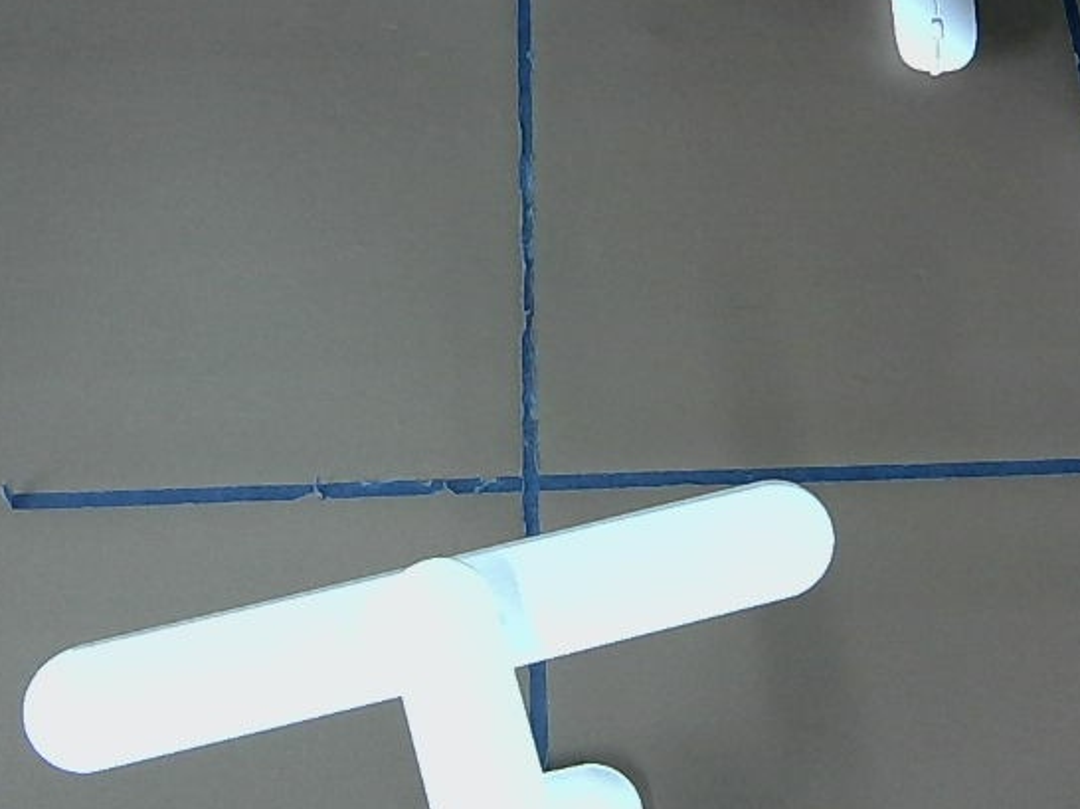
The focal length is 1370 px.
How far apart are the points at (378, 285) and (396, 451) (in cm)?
11.4
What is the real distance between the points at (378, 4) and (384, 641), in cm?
62.2
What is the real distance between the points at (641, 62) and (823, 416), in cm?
28.8
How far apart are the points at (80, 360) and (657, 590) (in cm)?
52.5
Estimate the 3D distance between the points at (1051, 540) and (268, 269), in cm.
52.3
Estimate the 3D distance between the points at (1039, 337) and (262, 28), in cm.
57.3
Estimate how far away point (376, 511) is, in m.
0.821
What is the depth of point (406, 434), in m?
0.845
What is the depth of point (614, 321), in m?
0.883
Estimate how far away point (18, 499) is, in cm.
81.7
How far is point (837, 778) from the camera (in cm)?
77.4
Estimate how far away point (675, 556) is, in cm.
47.6
